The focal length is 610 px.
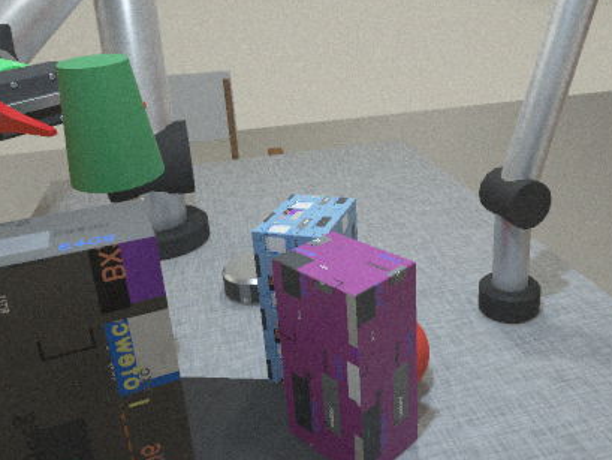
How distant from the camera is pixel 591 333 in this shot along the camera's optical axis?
2.128 ft

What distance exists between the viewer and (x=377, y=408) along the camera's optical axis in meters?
0.479

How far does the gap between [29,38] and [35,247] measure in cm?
49.6

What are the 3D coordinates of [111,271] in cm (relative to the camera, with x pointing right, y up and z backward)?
(-9.2, -2.0, -30.4)

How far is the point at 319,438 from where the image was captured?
0.524 meters

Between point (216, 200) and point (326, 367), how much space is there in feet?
2.226

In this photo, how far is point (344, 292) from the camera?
433mm

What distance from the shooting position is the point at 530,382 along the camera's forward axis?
586 millimetres

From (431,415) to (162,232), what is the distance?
501mm

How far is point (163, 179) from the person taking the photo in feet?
2.875

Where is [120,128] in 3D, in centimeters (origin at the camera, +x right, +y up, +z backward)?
(-14.0, 7.8, -48.0)

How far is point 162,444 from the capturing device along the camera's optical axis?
349mm

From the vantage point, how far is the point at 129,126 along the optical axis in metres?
0.484

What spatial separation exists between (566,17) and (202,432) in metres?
0.524

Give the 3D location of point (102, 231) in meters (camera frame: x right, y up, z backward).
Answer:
(-0.099, 0.000, -0.313)

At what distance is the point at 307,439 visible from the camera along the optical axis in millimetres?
540
